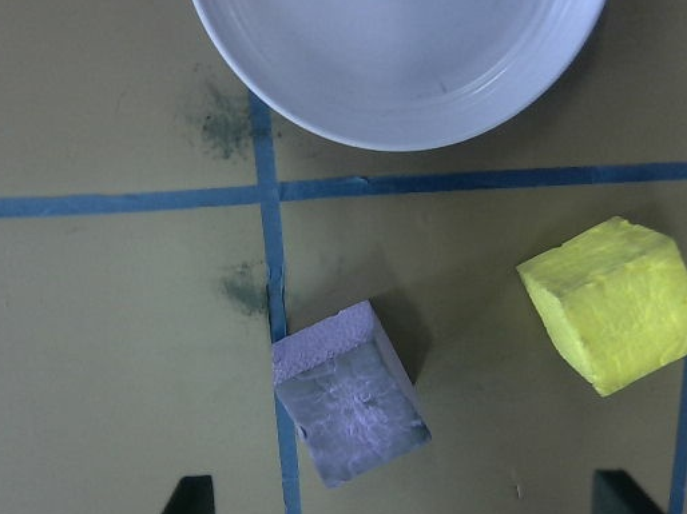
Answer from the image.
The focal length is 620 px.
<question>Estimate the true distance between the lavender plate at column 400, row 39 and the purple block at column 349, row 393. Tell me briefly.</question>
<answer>Close to 6.9 inches.</answer>
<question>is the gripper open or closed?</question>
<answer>It's open, with the two fingertips well apart.</answer>
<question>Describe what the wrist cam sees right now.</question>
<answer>A brown surface is marked off with strips of blue tape and has a couple of dark smudges. A purple block sits on one of the tape lines and a yellow block is off to the right. Part of a pale round dish shows at the top, and dark gripper tips poke in at the bottom edge.</answer>
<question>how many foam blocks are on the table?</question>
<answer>Two</answer>
